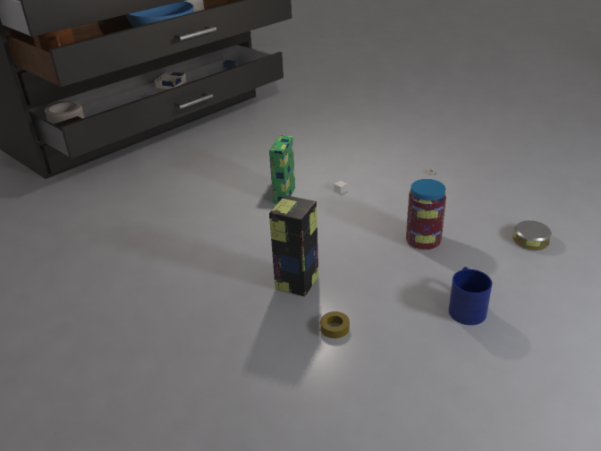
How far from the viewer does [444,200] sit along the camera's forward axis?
4.452 feet

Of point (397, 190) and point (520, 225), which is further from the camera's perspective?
point (397, 190)

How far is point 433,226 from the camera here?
1375mm

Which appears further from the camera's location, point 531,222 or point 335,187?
point 335,187

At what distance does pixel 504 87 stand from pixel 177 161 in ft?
4.137

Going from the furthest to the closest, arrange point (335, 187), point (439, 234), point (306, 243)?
point (335, 187)
point (439, 234)
point (306, 243)

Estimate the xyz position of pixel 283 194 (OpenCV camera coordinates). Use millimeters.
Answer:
(-45, -81, 1594)

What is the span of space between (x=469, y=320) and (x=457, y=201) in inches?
18.79

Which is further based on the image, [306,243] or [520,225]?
[520,225]

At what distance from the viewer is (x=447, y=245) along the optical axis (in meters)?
1.427

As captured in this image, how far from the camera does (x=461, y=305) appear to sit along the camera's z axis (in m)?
1.181

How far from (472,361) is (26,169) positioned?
139.8cm

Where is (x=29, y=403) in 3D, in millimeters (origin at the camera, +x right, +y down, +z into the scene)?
(-474, 312, 1090)

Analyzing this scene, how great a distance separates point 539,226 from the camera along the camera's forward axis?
1.416 m

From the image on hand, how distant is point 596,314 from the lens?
3.963 ft

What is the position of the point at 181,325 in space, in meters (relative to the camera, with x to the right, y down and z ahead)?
(-0.239, 0.202, 1.239)

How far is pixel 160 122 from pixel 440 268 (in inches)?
36.41

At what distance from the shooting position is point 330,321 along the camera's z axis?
47.99 inches

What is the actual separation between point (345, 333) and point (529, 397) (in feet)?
1.169

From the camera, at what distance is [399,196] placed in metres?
1.623

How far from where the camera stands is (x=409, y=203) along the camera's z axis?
1381 millimetres

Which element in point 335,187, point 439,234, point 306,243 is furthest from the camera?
point 335,187

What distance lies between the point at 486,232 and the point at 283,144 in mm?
555
